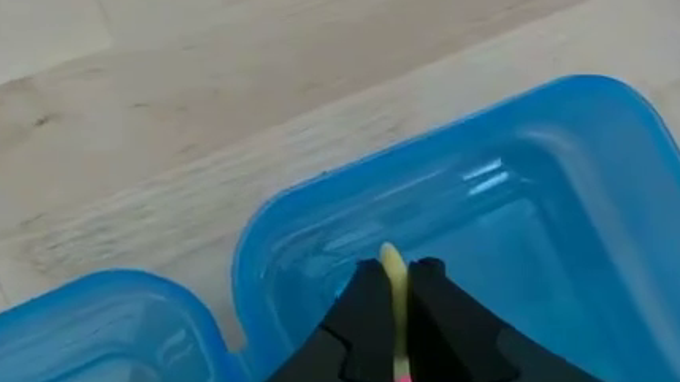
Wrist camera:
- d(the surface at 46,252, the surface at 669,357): 19.8 cm.
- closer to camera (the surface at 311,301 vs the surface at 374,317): The surface at 374,317.
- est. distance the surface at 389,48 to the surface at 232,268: 9.1 cm.
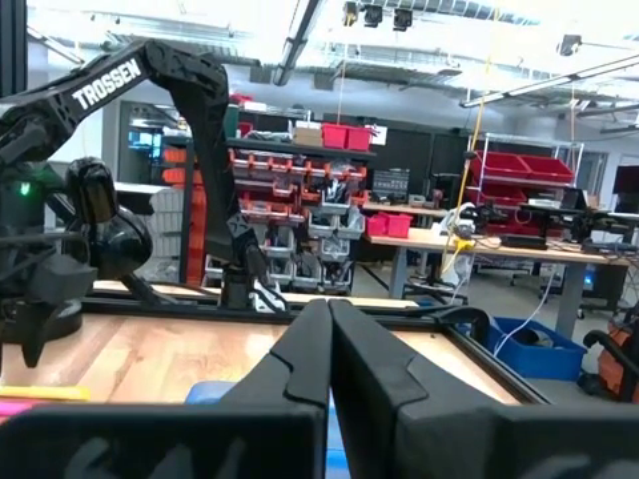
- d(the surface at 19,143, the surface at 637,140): 629.0 cm.
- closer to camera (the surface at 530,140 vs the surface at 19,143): The surface at 19,143.
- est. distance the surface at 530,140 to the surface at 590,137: 72.0 cm.
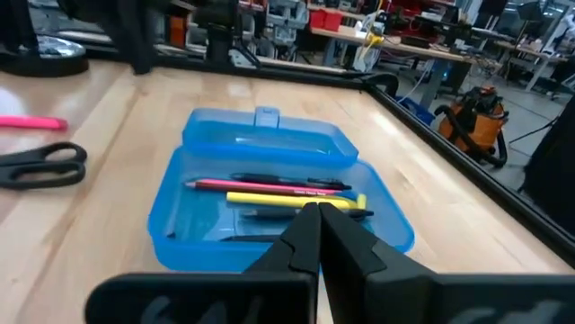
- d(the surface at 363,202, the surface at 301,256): 25.9 cm.
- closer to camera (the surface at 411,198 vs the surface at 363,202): The surface at 363,202.
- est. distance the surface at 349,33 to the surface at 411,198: 218.8 cm.
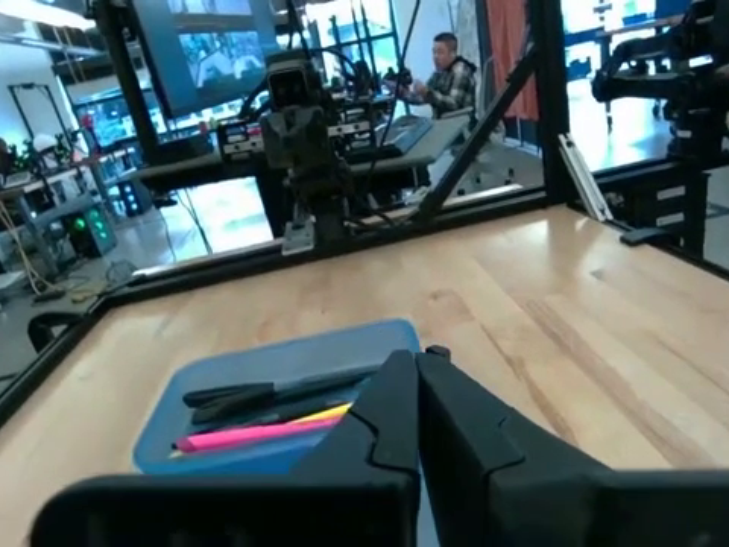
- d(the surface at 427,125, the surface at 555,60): 60.7 cm.
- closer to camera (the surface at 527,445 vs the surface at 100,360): The surface at 527,445.
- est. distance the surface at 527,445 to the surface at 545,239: 62.8 cm.
